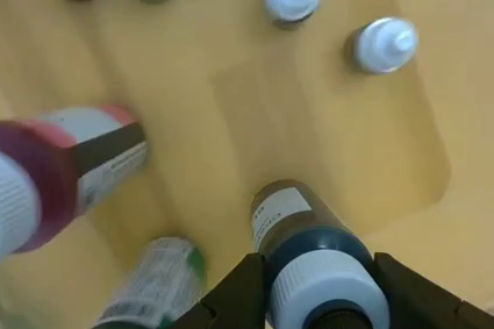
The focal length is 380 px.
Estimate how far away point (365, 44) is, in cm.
13.2
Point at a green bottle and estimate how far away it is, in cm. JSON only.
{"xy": [162, 292], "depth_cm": 14.2}
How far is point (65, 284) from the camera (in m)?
0.192
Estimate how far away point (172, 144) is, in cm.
17.3
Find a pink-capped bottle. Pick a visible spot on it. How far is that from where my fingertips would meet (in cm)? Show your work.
Where the fingertips would meet: at (317, 267), depth ≈ 10.9 cm
Pink-capped bottle: at (9, 176), depth ≈ 8.6 cm
Forward = object depth - fingertip depth = 8.6 - 10.9 = -2.3 cm
Right of the fingertips ≈ -7.3 cm
Down from the fingertips ≈ -2.5 cm
Straight-line distance = sqrt(forward^2 + right^2 + down^2) = sqrt((-2.3)^2 + (-7.3)^2 + (-2.5)^2) = 8.1 cm
